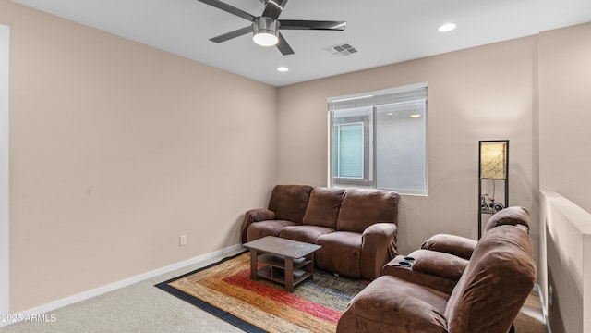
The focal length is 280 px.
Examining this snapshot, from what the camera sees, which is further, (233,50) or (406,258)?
(233,50)

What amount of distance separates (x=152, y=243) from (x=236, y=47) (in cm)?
253

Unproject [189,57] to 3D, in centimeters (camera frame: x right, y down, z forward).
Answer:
(-139, -142, 364)

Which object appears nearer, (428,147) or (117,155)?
(117,155)

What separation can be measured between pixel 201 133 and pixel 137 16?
5.20ft

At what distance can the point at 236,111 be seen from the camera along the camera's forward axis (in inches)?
172

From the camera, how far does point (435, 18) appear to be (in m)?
2.60

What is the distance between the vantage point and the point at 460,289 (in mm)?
1547

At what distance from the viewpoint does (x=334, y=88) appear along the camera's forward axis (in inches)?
175

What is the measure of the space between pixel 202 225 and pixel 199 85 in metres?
1.93

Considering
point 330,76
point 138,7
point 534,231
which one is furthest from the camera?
point 330,76

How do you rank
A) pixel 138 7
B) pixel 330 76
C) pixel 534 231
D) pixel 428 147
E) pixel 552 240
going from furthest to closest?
pixel 330 76 → pixel 428 147 → pixel 534 231 → pixel 138 7 → pixel 552 240

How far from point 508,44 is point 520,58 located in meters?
0.20

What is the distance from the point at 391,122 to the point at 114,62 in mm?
3508

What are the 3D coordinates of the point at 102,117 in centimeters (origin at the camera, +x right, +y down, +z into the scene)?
(-201, -51, 288)

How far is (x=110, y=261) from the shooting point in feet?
9.62

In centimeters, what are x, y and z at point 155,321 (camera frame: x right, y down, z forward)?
(-120, 132, 237)

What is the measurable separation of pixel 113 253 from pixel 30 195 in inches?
36.8

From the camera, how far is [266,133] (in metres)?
4.91

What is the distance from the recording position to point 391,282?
6.83 feet

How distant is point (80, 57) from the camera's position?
274 centimetres

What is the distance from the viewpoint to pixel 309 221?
4164 millimetres
